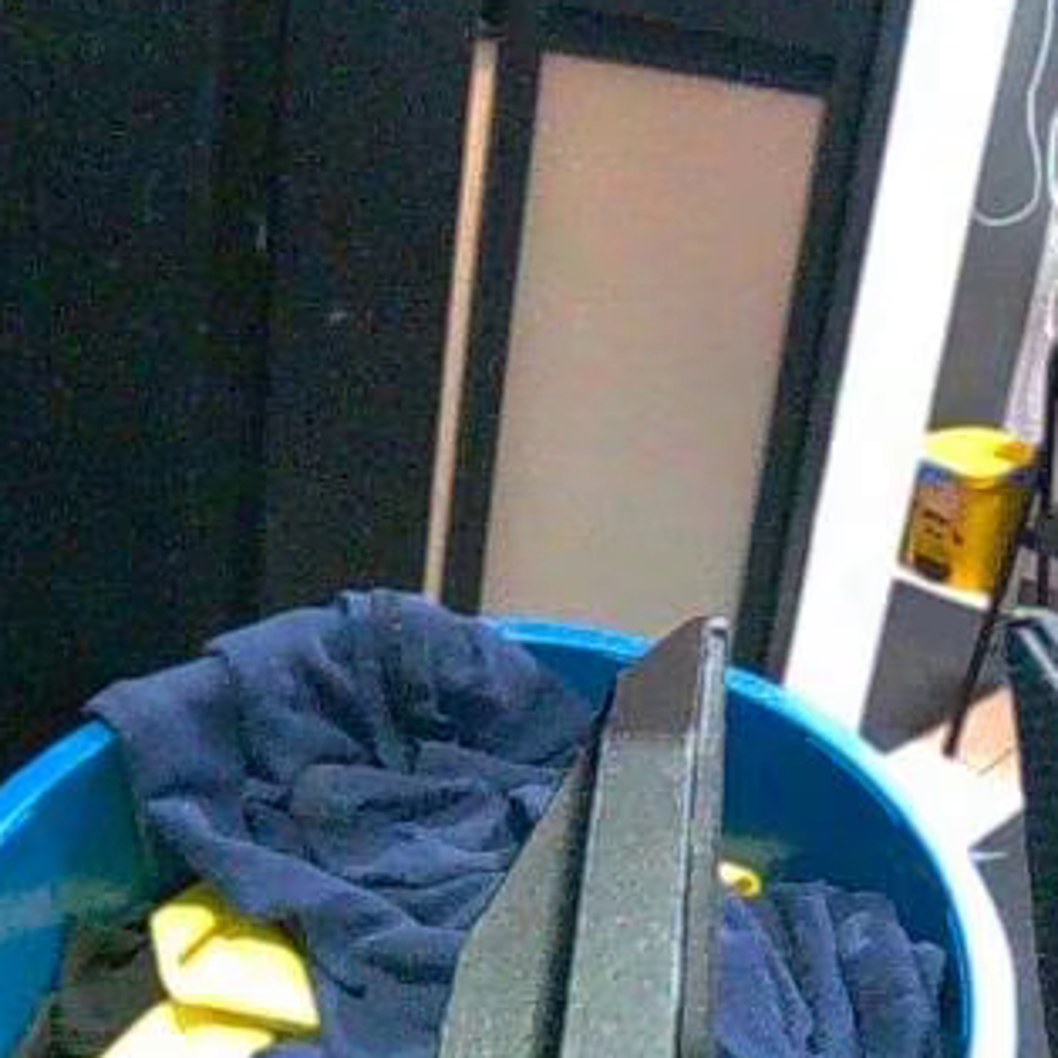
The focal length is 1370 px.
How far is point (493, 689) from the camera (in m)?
0.478
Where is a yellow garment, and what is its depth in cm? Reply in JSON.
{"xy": [227, 965], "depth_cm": 41.1}
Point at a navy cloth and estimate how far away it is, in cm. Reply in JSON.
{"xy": [355, 766], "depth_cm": 46.6}
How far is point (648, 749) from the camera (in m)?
0.088
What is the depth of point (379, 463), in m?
0.570
